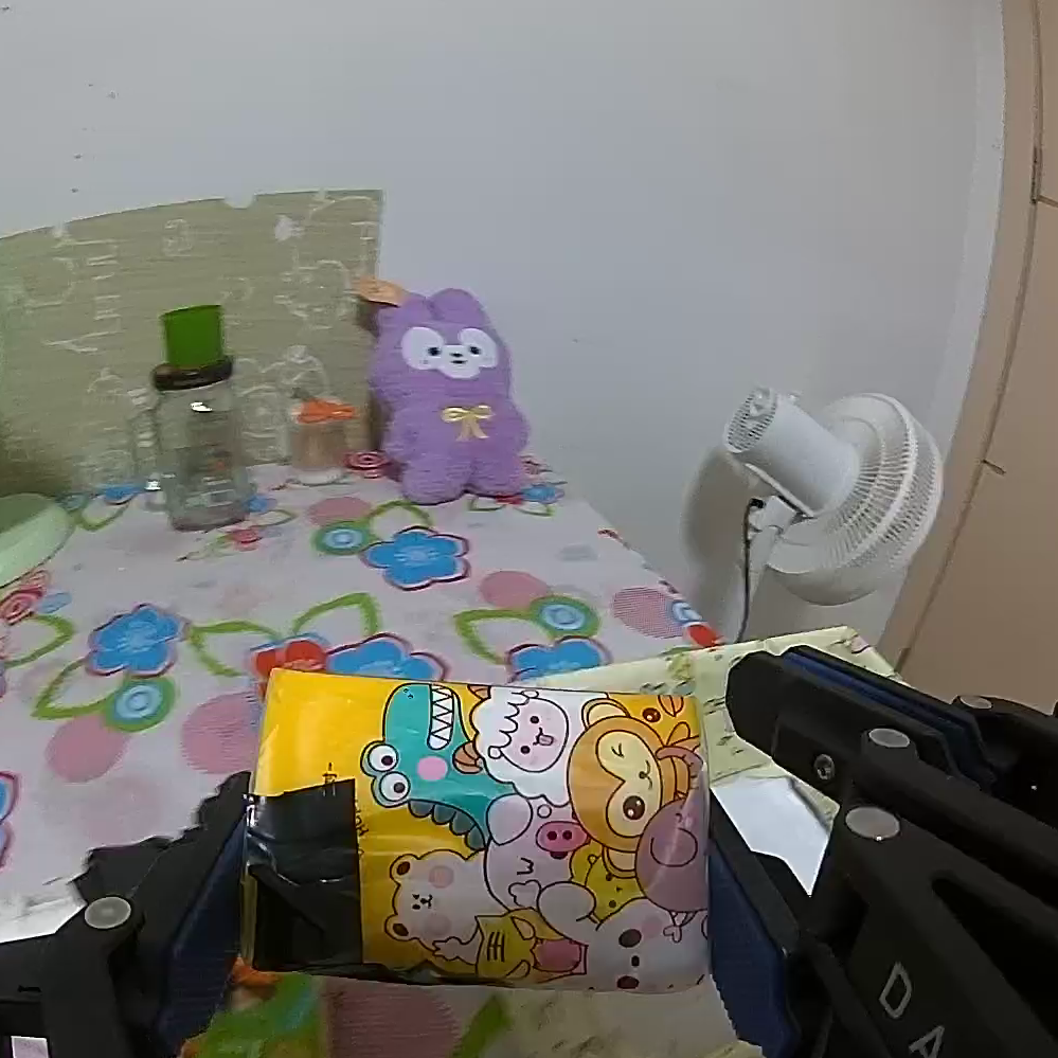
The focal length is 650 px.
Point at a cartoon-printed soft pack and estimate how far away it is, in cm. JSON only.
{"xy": [512, 836], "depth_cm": 9.6}
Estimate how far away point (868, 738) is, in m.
0.086
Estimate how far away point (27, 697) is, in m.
0.348
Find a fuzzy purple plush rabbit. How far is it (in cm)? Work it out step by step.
Location: (441, 358)
Endpoints: (388, 410), (510, 384)
Size in the image = √((510 − 388)² + (410 − 384)²) = 125 px
Physical size ≈ 11.7 cm
Distance from the camera = focal length × physical size ÷ size in the image = 650 × 11.7 ÷ 125 = 60.8 cm
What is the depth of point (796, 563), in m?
0.727
